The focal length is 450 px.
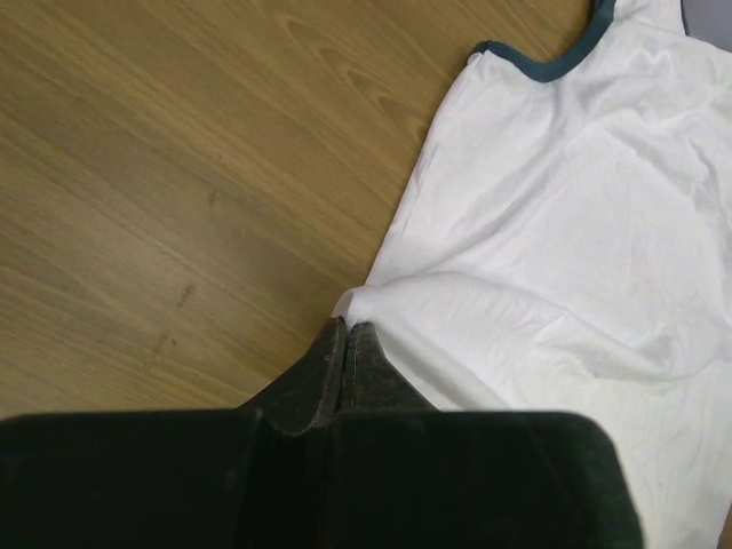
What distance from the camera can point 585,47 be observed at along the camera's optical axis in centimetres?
39.5

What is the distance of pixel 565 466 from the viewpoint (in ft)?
0.102

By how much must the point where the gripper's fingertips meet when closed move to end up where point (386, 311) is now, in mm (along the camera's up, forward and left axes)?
(-3, 131, -16)

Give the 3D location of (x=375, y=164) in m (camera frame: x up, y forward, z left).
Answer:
(0.081, 0.310, -0.005)

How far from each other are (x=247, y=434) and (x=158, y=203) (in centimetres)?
24.5

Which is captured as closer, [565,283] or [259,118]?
[259,118]

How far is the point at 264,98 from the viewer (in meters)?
0.283

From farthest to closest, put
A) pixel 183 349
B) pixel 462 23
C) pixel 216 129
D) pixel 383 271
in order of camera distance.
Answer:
pixel 462 23 → pixel 383 271 → pixel 216 129 → pixel 183 349

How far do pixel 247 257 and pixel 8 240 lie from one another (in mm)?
117

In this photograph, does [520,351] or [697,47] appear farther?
[697,47]

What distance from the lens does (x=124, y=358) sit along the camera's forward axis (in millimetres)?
236

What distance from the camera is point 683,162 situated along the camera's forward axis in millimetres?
455

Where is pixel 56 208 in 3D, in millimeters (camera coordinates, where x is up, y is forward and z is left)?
(38, 231, 163)

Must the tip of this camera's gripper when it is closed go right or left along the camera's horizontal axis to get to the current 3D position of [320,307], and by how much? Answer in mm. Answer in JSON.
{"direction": "left", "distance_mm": 25}

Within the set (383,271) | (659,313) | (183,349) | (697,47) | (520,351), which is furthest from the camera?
(697,47)

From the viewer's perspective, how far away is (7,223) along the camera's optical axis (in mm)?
222

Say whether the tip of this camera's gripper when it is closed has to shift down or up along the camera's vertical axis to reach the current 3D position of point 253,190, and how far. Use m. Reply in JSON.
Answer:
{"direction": "up", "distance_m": 0.072}

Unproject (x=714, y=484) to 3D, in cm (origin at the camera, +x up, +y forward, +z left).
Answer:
(-19.1, 41.6, -32.4)

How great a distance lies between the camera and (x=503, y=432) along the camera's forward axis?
1.29 inches

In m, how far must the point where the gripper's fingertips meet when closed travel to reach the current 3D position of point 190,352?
0.139

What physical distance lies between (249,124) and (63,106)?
9.8cm

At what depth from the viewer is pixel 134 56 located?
255 mm

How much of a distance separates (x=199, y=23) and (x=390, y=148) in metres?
0.143

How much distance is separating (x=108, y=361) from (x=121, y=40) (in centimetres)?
18.1

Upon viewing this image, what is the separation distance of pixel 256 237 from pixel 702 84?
484 mm

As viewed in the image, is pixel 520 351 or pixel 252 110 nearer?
pixel 252 110

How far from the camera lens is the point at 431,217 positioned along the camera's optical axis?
32.2cm
